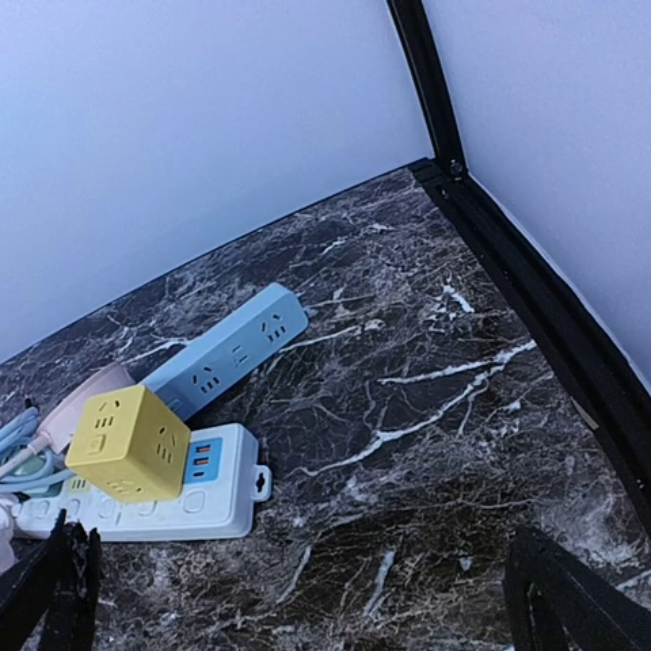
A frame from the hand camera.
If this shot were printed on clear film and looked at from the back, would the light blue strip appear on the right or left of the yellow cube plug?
left

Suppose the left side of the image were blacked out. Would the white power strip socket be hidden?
yes

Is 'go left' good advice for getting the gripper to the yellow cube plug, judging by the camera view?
yes

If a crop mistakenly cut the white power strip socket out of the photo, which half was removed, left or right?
left

